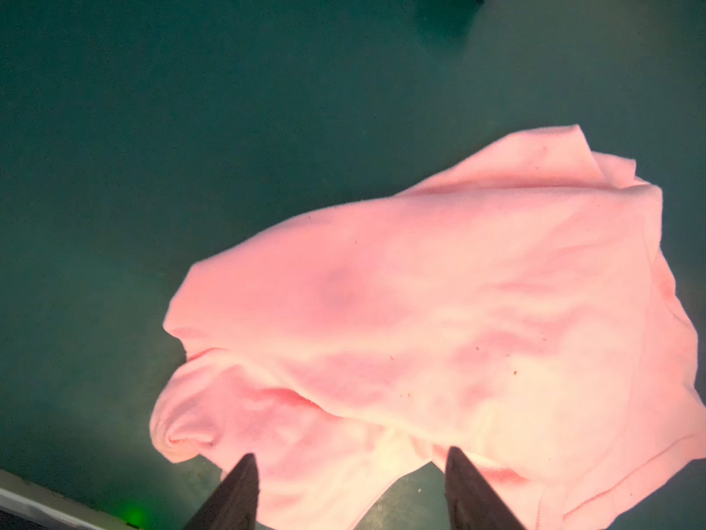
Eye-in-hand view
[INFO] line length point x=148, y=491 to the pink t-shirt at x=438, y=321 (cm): 21.0
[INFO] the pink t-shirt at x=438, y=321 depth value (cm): 19.5
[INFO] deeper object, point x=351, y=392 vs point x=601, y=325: point x=601, y=325
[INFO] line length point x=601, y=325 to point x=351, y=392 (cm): 18.5
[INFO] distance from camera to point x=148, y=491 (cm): 18.5
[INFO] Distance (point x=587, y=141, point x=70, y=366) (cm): 41.0
